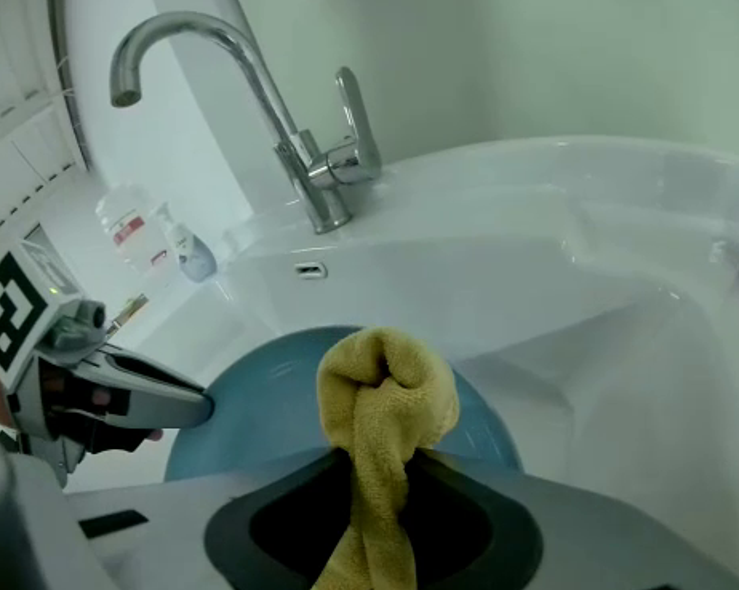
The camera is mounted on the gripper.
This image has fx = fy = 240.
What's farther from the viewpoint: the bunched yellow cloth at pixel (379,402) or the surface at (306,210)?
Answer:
My answer is the surface at (306,210).
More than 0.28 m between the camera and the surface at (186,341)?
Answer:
Yes.
